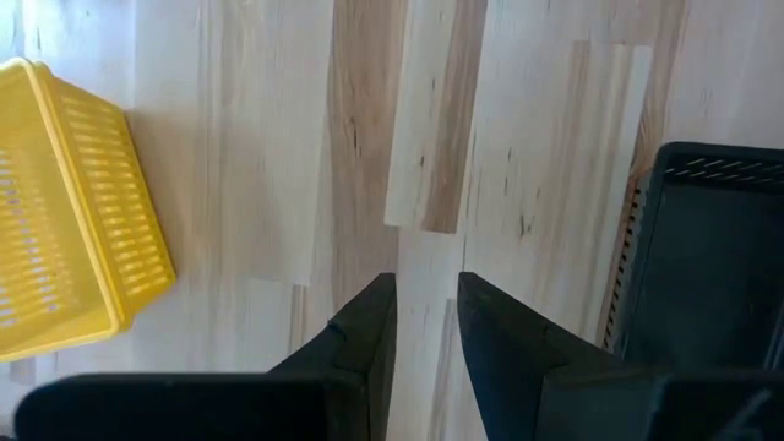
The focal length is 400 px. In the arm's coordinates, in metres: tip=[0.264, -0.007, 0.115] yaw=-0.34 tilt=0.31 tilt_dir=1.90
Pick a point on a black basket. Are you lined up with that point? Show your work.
Black basket: at (695, 317)
Where the gripper would land: (455, 234)
Error right in the image: about 0.132 m
Error up in the image: about -0.043 m
Image right, in the arm's axes = (cos(yaw), sin(yaw)) = (cos(-0.34), sin(-0.34)) = (0.943, -0.333)
Image up, in the arm's axes = (-sin(yaw), cos(yaw)) = (0.333, 0.943)
Move = error right * image right + error up * image up = 0.132 * (0.943, -0.333) + (-0.043) * (0.333, 0.943) = (0.110, -0.085) m
New position = tip + move = (0.264, -0.007) + (0.110, -0.085) = (0.374, -0.092) m
Length of the move = sqrt(0.110^2 + (-0.085)^2) = 0.139 m
Lined up (within 0.02 m)? 0.139 >= 0.02, so no
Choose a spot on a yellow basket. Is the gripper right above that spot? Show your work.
Yellow basket: at (55, 222)
Where the gripper would land: (455, 234)
Error right in the image: about -0.282 m
Error up in the image: about 0.002 m
Image right, in the arm's axes = (cos(yaw), sin(yaw)) = (cos(-0.34), sin(-0.34)) = (0.943, -0.333)
Image up, in the arm's axes = (-sin(yaw), cos(yaw)) = (0.333, 0.943)
Move = error right * image right + error up * image up = -0.282 * (0.943, -0.333) + 0.002 * (0.333, 0.943) = (-0.265, 0.096) m
New position = tip + move = (0.264, -0.007) + (-0.265, 0.096) = (-0.001, 0.089) m
Length of the move = sqrt((-0.265)^2 + 0.096^2) = 0.282 m
Lined up (within 0.02 m)? 0.282 >= 0.02, so no
